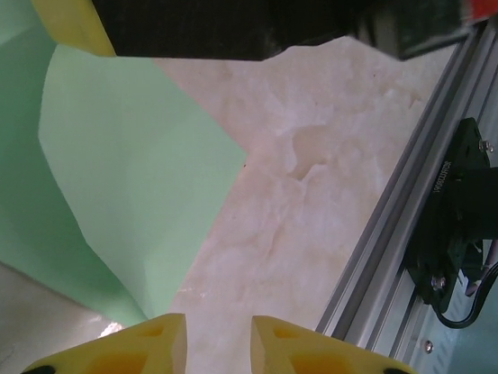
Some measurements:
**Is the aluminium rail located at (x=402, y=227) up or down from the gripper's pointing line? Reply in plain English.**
For pointing at the aluminium rail located at (x=402, y=227), the required vertical shift in the tool frame is down.

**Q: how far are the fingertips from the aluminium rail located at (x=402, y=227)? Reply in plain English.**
Measured from the fingertips, the aluminium rail located at (x=402, y=227) is 22.9 centimeters away.

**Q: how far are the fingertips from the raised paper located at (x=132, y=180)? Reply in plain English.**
Measured from the fingertips, the raised paper located at (x=132, y=180) is 7.2 centimeters away.

